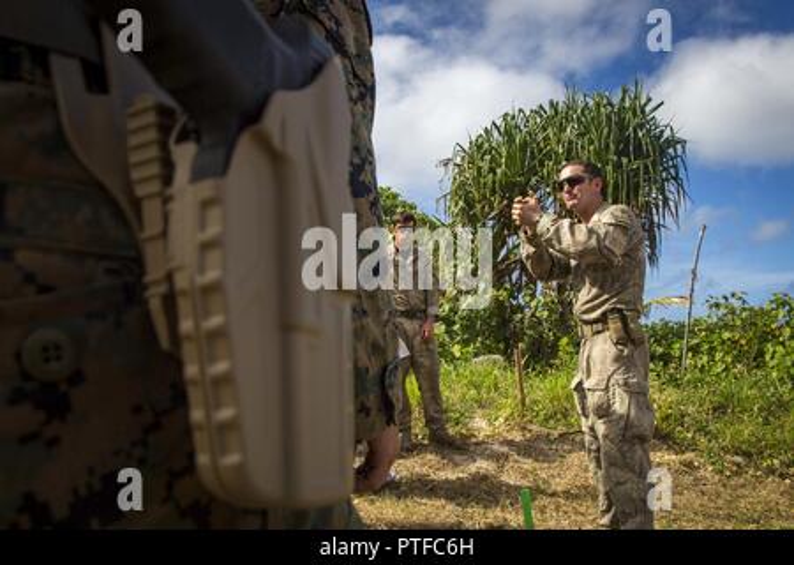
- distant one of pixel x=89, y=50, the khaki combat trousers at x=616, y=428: The khaki combat trousers at x=616, y=428.
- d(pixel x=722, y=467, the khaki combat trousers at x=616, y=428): 1.9 metres.
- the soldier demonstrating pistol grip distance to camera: 4.7 metres.
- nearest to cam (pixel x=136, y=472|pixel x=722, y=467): Pixel x=136, y=472.
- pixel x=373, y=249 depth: 2.5 metres.
